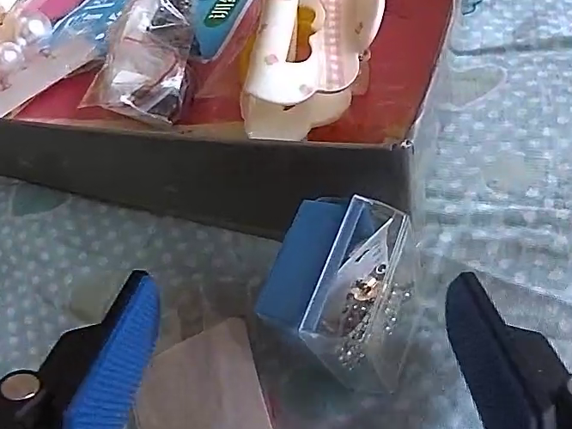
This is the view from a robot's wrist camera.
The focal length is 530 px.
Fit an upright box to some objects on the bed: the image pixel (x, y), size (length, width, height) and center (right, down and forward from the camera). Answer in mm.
clear plastic box: [340, 284], [31, 26, 37], [15, 21, 117] mm

